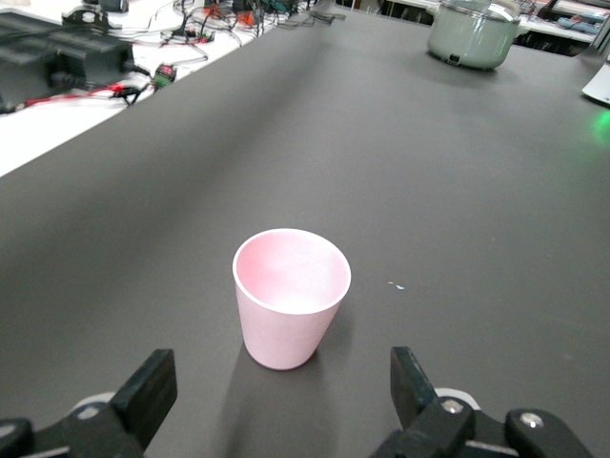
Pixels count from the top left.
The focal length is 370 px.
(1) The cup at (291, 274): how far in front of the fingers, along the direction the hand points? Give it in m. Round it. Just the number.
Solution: 0.13
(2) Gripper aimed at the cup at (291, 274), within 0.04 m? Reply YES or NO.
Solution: YES
